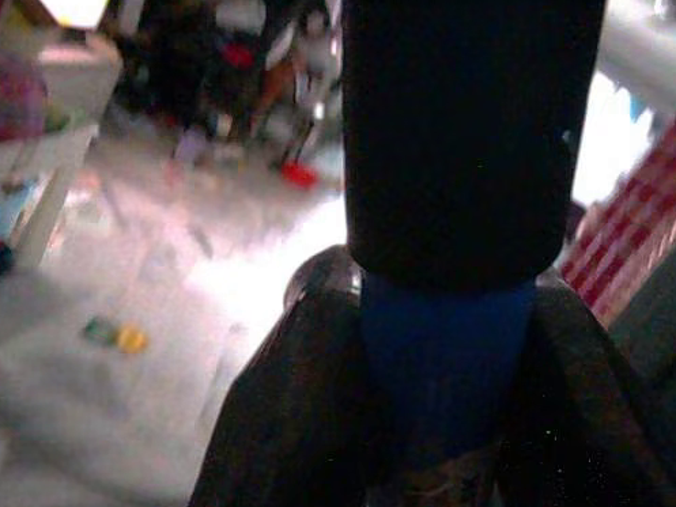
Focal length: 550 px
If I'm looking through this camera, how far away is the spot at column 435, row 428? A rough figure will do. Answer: 3 in
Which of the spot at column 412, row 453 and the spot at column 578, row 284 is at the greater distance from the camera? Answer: the spot at column 578, row 284
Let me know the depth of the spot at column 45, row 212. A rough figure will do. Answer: 53 in
